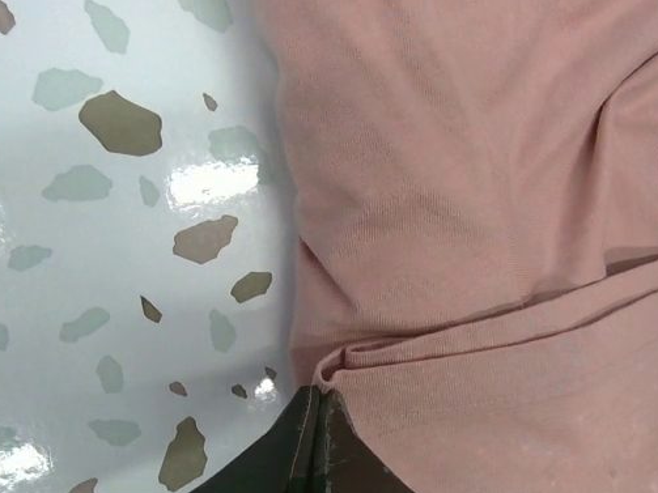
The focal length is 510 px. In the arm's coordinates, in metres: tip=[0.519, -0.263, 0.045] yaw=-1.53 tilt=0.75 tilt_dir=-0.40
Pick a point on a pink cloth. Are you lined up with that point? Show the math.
Pink cloth: at (527, 304)
Going straight down, the gripper lands at: (294, 374)
Gap right in the image ≈ 0.094 m
Gap up in the image ≈ 0.019 m
Image right, in the arm's axes = (cos(yaw), sin(yaw)) = (cos(-1.53), sin(-1.53)) = (0.041, -0.999)
Image up, in the arm's axes = (-sin(yaw), cos(yaw)) = (0.999, 0.041)
Move = gap right * image right + gap up * image up = 0.094 * (0.041, -0.999) + 0.019 * (0.999, 0.041) = (0.023, -0.093) m
Goal = tip + move = (0.519, -0.263) + (0.023, -0.093) = (0.542, -0.356) m
Length of the move = sqrt(0.023^2 + (-0.093)^2) = 0.096 m
Lined up (within 0.02 m)? 0.096 >= 0.02, so no
